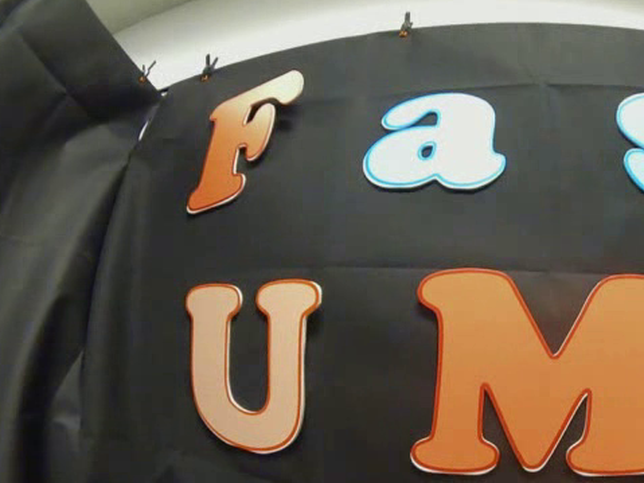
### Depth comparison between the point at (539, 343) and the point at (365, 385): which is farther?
The point at (365, 385) is further away.

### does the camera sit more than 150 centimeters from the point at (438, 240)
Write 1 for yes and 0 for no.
0

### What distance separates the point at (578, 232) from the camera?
Maybe 53.1 centimeters.

